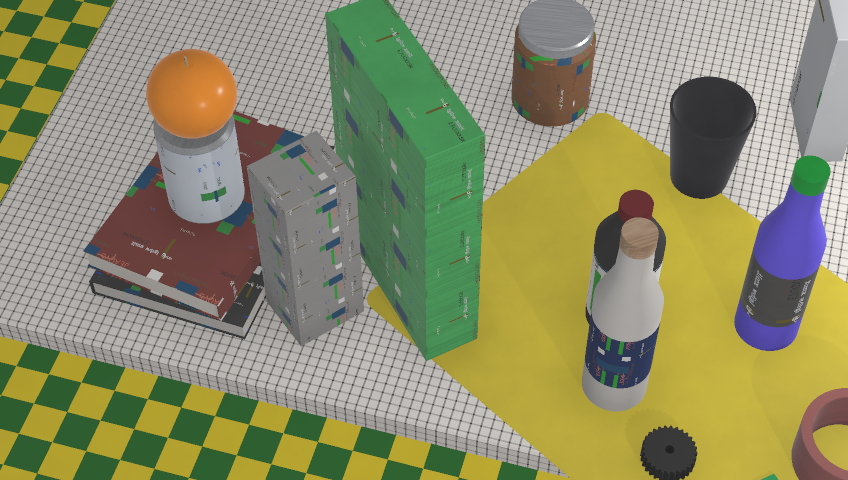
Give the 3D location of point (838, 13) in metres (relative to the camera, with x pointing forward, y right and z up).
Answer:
(1.503, 0.392, 0.214)

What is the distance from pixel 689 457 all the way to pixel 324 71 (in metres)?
0.59

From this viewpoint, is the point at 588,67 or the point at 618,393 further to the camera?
the point at 588,67

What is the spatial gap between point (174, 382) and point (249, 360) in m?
0.97

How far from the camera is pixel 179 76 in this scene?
139.0cm

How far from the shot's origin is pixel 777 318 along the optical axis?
4.737 feet

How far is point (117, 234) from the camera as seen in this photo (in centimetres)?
151.6

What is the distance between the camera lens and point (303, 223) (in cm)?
135.6

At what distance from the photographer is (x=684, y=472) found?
4.581 ft

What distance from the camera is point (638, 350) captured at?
137.1cm

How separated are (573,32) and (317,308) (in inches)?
15.03

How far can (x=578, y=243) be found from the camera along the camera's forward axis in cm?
156.4

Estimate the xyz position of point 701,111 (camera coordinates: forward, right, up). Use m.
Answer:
(1.585, 0.277, 0.128)

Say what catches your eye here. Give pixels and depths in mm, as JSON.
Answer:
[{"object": "bottle", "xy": [624, 322], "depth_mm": 1337}, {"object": "box", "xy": [409, 173], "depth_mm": 1299}]

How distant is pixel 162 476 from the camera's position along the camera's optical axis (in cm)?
232.7

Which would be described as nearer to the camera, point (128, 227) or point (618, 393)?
point (618, 393)

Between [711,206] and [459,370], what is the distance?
320mm

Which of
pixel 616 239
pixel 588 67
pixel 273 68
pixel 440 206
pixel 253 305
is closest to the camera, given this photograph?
pixel 440 206
